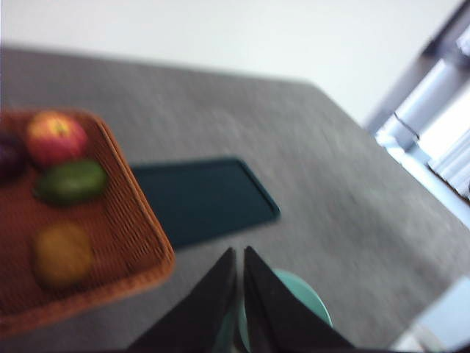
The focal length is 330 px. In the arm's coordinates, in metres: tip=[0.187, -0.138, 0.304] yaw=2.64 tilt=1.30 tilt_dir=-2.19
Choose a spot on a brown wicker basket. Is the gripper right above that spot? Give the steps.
Brown wicker basket: at (134, 257)
Going straight down, the gripper lands: below the image
Gap right in the image ≈ -0.033 m
Gap up in the image ≈ 0.181 m
Image right, in the arm's axes = (cos(yaw), sin(yaw)) = (cos(2.64), sin(2.64)) = (-0.877, 0.481)
Image up, in the arm's axes = (-sin(yaw), cos(yaw)) = (-0.481, -0.877)
Move = gap right × image right + gap up × image up = -0.033 × (-0.877, 0.481) + 0.181 × (-0.481, -0.877) = (-0.058, -0.175) m
New position = tip + move = (0.187, -0.138) + (-0.058, -0.175) = (0.129, -0.313) m
Distance to move = √((-0.058)² + (-0.175)²) = 0.184 m
Lined up (within 0.02 m)? 0.184 ≥ 0.02, so no
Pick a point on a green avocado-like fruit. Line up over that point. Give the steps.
Green avocado-like fruit: at (70, 183)
Going straight down, the gripper lands: below the image
Gap right in the image ≈ -0.129 m
Gap up in the image ≈ 0.233 m
Image right, in the arm's axes = (cos(yaw), sin(yaw)) = (cos(2.64), sin(2.64)) = (-0.877, 0.481)
Image up, in the arm's axes = (-sin(yaw), cos(yaw)) = (-0.481, -0.877)
Move = gap right × image right + gap up × image up = -0.129 × (-0.877, 0.481) + 0.233 × (-0.481, -0.877) = (0.001, -0.266) m
New position = tip + move = (0.187, -0.138) + (0.001, -0.266) = (0.188, -0.404) m
Distance to move = √(0.001² + (-0.266)²) = 0.266 m
Lined up before the move (within 0.02 m)? 0.266 ≥ 0.02, so no
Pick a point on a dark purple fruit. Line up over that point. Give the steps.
Dark purple fruit: at (13, 156)
Going straight down, the gripper lands: below the image
Gap right in the image ≈ -0.198 m
Gap up in the image ≈ 0.244 m
Image right, in the arm's axes = (cos(yaw), sin(yaw)) = (cos(2.64), sin(2.64)) = (-0.877, 0.481)
Image up, in the arm's axes = (-sin(yaw), cos(yaw)) = (-0.481, -0.877)
Move = gap right × image right + gap up × image up = -0.198 × (-0.877, 0.481) + 0.244 × (-0.481, -0.877) = (0.056, -0.309) m
New position = tip + move = (0.187, -0.138) + (0.056, -0.309) = (0.243, -0.447) m
Distance to move = √(0.056² + (-0.309)²) = 0.314 m
Lined up before the move (within 0.02 m)? 0.314 ≥ 0.02, so no
